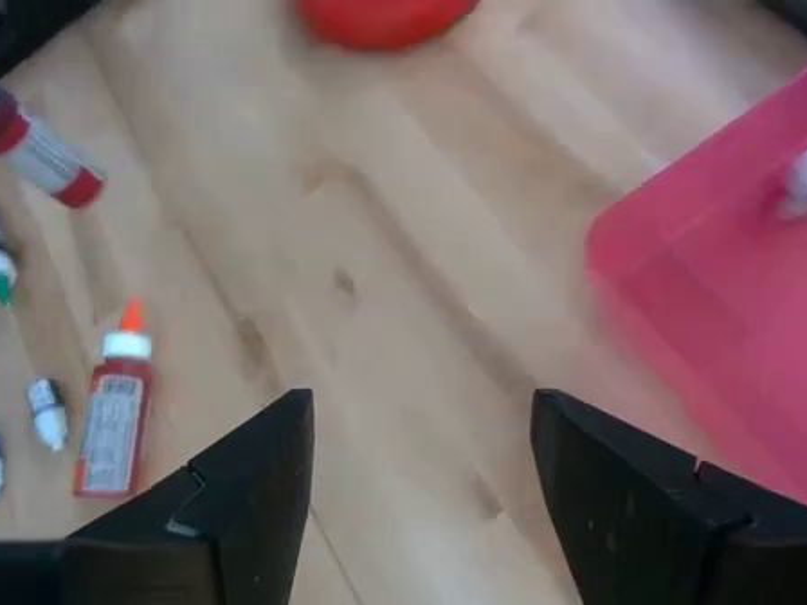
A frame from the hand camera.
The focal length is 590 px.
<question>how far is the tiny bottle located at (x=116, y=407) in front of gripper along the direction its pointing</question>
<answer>0.199 m.</answer>
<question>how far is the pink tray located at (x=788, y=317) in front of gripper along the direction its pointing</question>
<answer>0.161 m.</answer>
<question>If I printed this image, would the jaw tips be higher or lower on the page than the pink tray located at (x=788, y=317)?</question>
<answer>Lower.</answer>
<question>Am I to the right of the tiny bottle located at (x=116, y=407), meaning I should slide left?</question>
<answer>Yes.</answer>
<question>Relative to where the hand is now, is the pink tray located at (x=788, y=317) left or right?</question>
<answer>Right.</answer>
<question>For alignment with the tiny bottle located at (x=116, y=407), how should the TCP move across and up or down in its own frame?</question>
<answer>Left 0.161 m; down 0.108 m.</answer>
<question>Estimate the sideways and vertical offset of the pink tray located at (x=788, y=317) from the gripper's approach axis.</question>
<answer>Right 0.181 m; down 0.039 m.</answer>
